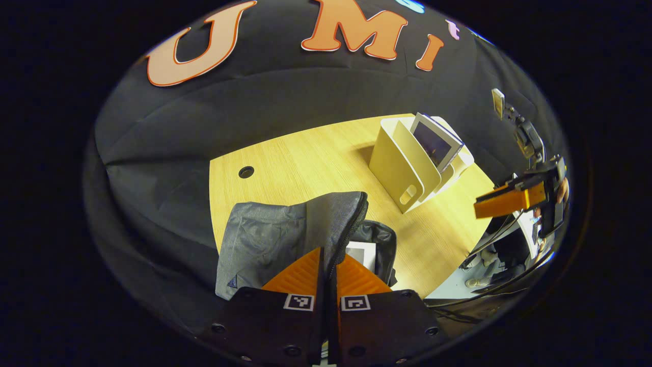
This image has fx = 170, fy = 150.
Pixel (238, 123) is at a depth of 45 cm.
The picture puts the grey fabric schoolbag at (265, 239) at a depth of 35 cm.
Taking depth into account, the grey fabric schoolbag at (265, 239) and pixel (331, 115) are 57 cm apart.
Relative to the camera, pixel (455, 138) sits at a depth of 31 cm.
The scene depth at pixel (438, 101) is 69 cm.
The distance between the lens and pixel (377, 281) is 9 cm.
The depth of pixel (231, 272) is 28 cm.
